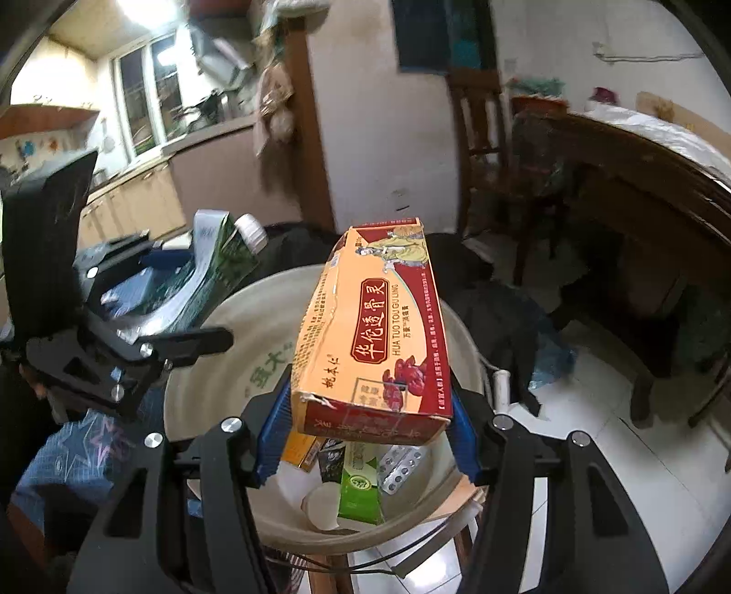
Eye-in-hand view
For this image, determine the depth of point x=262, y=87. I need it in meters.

0.732

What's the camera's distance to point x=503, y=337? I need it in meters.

0.678

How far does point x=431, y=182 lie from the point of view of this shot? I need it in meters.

1.183

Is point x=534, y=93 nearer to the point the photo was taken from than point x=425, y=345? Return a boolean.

False

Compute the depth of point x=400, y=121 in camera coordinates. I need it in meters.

0.946

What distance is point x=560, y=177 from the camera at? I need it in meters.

1.051

